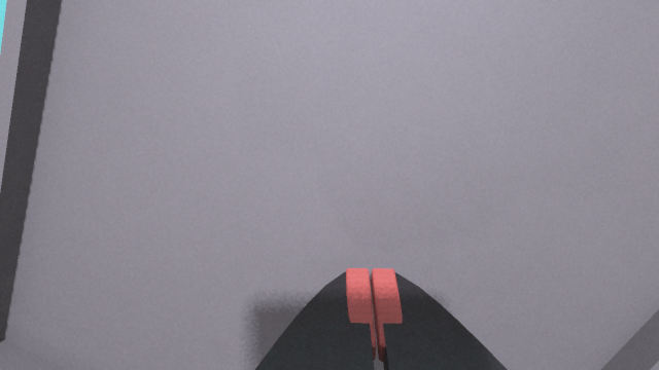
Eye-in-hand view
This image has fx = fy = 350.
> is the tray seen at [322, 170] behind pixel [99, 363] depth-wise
No
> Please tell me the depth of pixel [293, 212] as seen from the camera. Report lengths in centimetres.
Roughly 11.8 cm
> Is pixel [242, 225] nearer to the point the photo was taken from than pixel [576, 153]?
No
